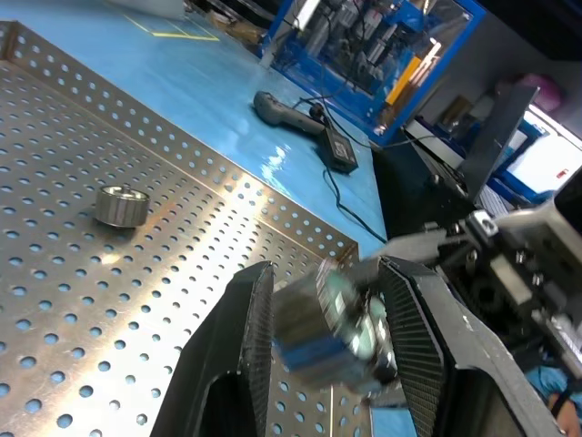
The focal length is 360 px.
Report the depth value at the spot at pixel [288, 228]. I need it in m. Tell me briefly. About 0.381 meters from the camera.
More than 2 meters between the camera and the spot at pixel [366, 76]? No.
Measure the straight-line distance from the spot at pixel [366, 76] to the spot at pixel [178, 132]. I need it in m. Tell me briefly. roughly 1.016 meters
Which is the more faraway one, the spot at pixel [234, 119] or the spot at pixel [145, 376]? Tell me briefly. The spot at pixel [234, 119], it's more distant.
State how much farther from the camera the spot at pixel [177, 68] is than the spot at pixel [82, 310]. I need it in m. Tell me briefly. By about 0.417 meters.
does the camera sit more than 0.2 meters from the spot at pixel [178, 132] Yes.
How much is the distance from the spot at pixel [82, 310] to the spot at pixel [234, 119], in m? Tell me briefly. Around 0.439 meters.
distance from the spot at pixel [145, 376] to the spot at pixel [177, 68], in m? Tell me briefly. Looks like 0.560 meters.
